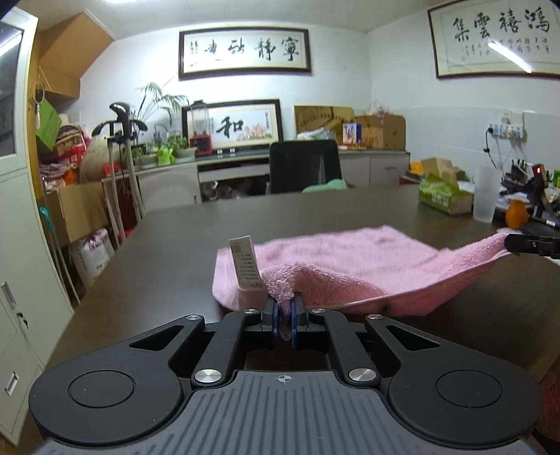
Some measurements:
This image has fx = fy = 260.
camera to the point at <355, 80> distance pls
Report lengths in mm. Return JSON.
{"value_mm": 2207}

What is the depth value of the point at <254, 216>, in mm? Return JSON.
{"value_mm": 626}

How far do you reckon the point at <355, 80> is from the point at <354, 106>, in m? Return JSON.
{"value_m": 0.279}

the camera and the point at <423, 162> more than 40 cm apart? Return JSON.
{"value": true}

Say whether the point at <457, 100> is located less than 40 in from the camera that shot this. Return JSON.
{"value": false}

